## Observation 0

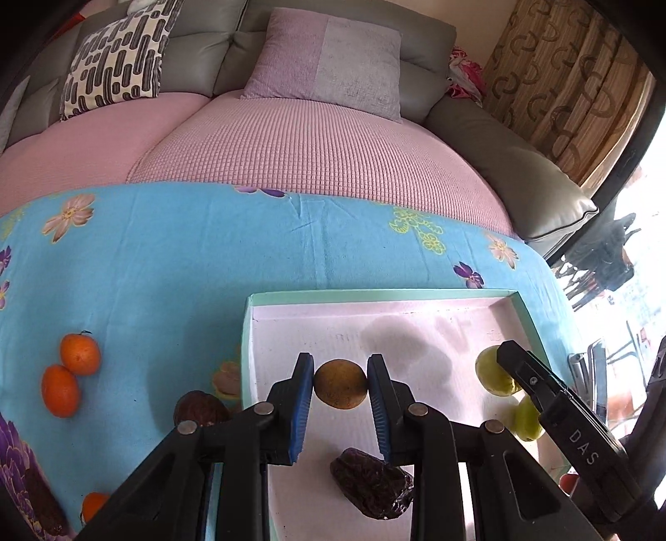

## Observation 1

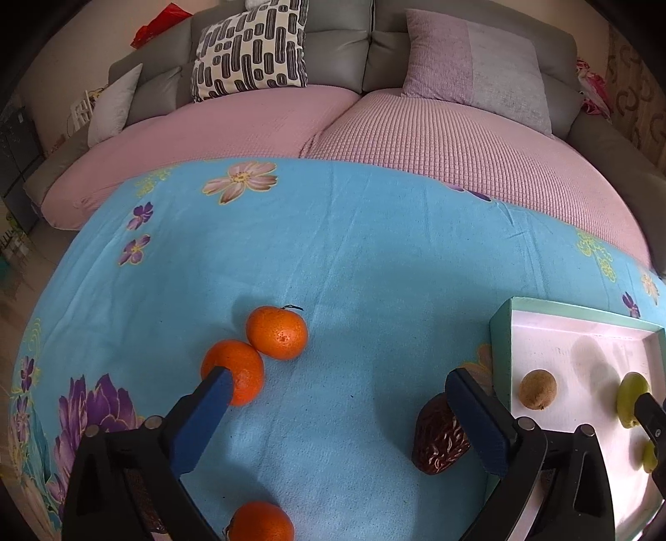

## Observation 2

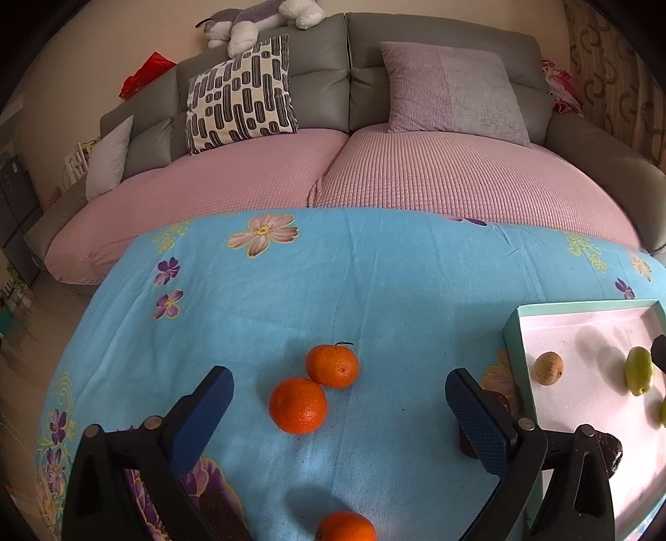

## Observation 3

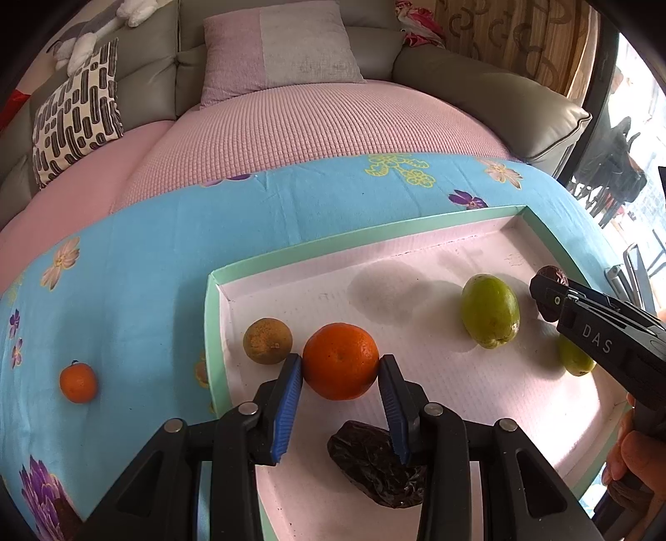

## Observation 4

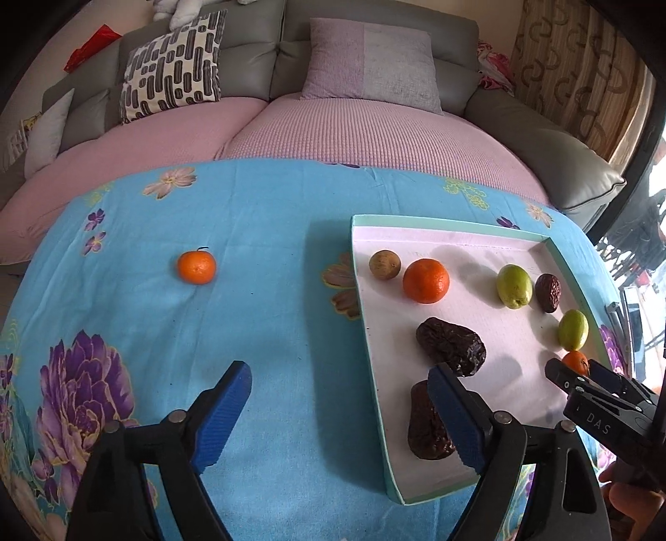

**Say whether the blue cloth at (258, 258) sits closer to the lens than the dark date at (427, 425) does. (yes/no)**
No.

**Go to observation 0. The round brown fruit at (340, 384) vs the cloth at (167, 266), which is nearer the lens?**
The round brown fruit.

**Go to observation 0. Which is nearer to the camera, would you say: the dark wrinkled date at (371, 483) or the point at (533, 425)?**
The dark wrinkled date at (371, 483).

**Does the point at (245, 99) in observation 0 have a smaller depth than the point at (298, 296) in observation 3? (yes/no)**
No.

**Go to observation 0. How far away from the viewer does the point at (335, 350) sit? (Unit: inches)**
Approx. 7 inches.

